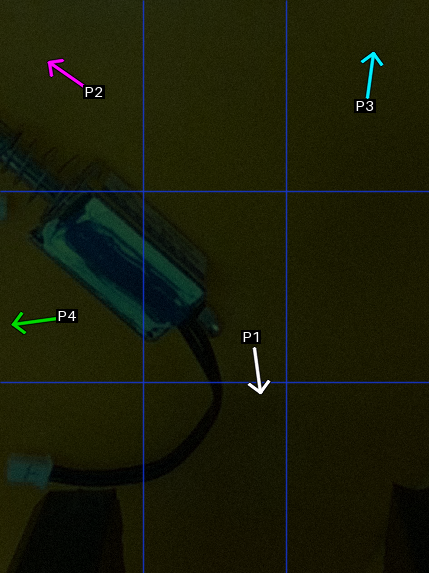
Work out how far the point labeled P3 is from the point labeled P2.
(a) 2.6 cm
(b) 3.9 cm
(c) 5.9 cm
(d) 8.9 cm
c
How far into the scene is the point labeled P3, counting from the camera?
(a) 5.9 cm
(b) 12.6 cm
b
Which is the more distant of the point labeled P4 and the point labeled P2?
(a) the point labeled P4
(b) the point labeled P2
a
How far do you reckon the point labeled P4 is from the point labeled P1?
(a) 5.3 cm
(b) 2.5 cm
a
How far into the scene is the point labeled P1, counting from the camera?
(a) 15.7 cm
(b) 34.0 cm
a
